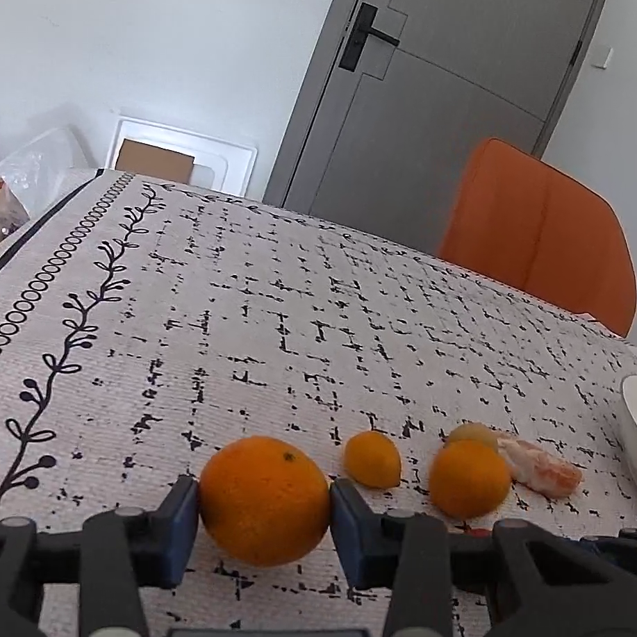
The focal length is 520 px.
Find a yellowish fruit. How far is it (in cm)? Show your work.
Pixel: (369, 457)
Endpoints: (343, 459), (400, 459)
Apparent size = 400 - 343 = 57 px
Physical size ≈ 2.5 cm
Depth = focal length × physical size / apparent size = 520 × 2.5 / 57 = 22.8 cm
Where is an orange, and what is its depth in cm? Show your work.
Pixel: (262, 492)
Endpoints: (265, 437), (265, 566)
Apparent size = 566 - 437 = 129 px
Physical size ≈ 3.6 cm
Depth = focal length × physical size / apparent size = 520 × 3.6 / 129 = 14.5 cm
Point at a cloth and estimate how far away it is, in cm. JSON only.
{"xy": [153, 322], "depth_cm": 26.6}
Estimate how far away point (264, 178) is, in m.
1.621
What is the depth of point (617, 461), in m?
0.310
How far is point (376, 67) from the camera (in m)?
1.397
